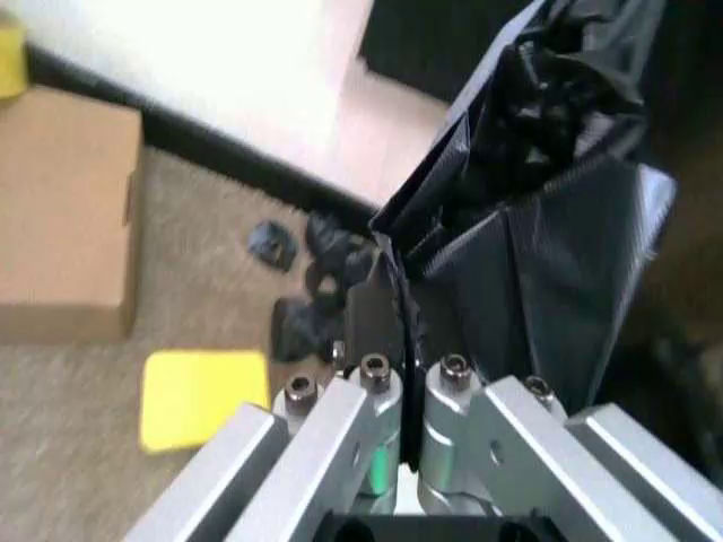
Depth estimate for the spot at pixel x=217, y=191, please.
~18.7 in
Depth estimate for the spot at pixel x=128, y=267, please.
~13.3 in
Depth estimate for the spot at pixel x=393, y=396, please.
~3.5 in
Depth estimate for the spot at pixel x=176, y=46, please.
~15.2 in
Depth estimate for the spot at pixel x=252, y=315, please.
~16.9 in
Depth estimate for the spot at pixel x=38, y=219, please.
~12.2 in
